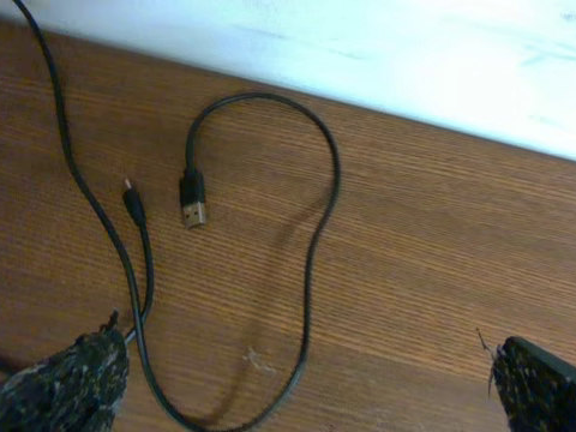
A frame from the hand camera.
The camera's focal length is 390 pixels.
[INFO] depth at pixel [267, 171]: 235 mm
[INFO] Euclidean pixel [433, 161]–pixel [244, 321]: 149 mm
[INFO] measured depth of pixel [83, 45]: 261 mm
